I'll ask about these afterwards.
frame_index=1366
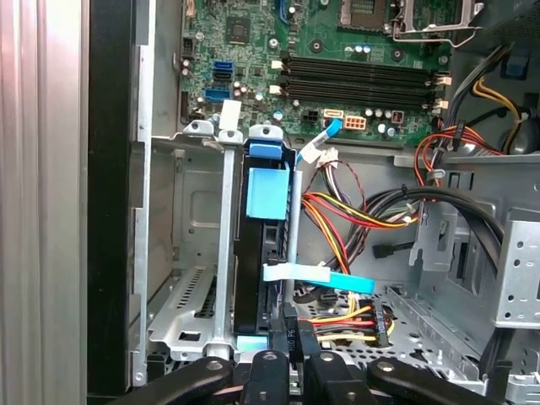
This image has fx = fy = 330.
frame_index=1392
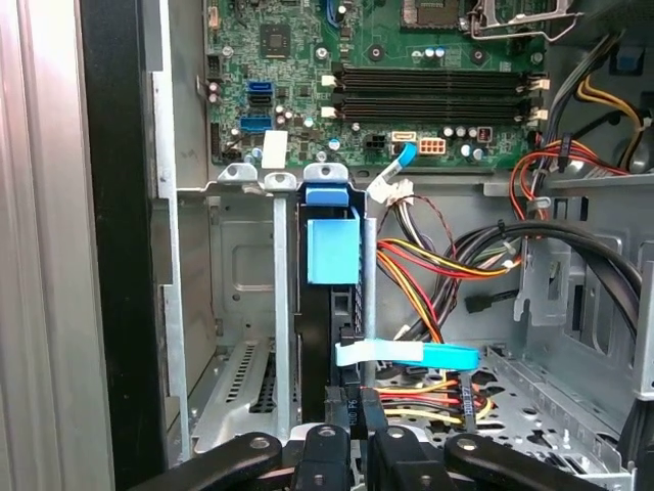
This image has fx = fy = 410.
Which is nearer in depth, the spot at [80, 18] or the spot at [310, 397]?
spot at [80, 18]
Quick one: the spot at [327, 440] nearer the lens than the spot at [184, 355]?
yes
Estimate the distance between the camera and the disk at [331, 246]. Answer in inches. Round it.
6
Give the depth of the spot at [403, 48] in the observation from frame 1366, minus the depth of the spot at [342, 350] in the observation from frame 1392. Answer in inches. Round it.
6
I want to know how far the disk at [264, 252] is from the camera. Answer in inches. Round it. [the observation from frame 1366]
7
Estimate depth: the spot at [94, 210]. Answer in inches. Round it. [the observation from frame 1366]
6
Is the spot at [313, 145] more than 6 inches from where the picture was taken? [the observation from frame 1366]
yes
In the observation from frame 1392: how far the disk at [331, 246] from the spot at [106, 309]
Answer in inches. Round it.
3
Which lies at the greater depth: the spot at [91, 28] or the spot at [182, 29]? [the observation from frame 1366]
spot at [182, 29]
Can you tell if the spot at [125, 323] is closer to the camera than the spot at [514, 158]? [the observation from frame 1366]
yes
